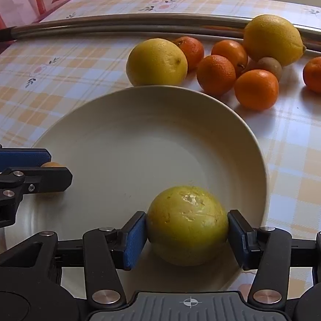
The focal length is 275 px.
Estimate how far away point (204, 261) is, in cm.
12.4
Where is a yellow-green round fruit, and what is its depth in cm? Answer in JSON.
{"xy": [187, 226], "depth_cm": 11.8}
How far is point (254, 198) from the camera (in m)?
0.165
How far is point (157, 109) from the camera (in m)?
0.237
